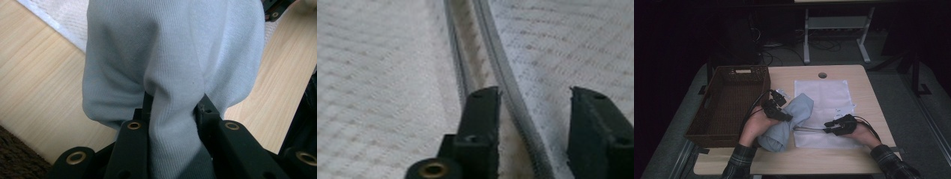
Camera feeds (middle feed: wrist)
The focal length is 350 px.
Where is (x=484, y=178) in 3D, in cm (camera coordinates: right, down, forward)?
(0.2, 1.8, 7.1)

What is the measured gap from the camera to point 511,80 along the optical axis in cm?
11.8

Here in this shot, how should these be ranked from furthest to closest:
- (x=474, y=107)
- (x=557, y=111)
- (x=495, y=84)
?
1. (x=495, y=84)
2. (x=557, y=111)
3. (x=474, y=107)

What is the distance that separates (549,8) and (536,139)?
0.071m

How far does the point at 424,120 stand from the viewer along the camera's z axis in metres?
0.133

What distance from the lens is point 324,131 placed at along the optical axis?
0.135m

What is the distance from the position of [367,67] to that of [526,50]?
0.065 metres

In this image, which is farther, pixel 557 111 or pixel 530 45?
pixel 530 45

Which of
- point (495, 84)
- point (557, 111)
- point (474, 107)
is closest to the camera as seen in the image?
point (474, 107)

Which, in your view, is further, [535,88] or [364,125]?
[364,125]

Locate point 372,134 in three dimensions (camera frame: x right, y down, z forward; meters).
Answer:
(-0.038, 0.017, 0.132)

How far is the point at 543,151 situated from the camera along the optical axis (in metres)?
0.097

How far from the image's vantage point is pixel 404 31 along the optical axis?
15.5cm

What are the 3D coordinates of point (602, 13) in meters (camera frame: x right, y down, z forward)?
(0.055, -0.033, 0.145)

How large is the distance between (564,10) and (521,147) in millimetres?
73

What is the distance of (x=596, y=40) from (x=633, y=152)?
81 millimetres

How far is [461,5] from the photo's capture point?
156 mm

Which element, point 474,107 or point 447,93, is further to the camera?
point 447,93

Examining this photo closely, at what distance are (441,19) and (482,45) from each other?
25 mm

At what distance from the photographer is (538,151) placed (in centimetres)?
9.8

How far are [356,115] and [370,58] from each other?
0.086 feet

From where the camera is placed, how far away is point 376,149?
129 mm

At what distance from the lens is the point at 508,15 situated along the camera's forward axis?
0.479 feet
